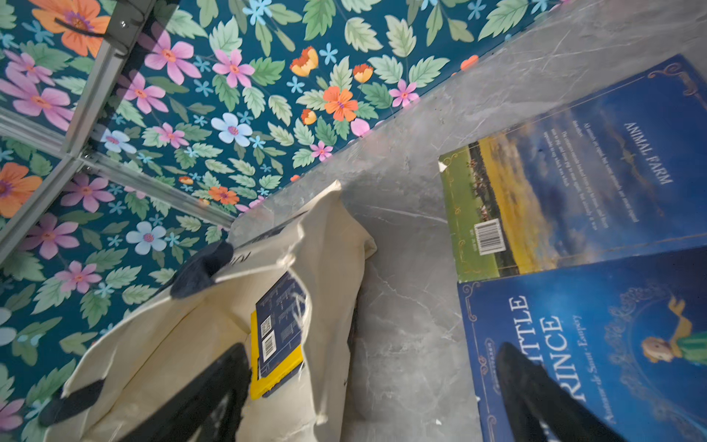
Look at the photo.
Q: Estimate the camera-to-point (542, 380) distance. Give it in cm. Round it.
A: 7 cm, roughly.
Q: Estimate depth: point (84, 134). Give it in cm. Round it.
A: Depth: 53 cm.
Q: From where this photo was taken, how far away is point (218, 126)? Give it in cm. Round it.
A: It's about 57 cm away.
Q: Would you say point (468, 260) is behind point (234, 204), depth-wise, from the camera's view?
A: No.
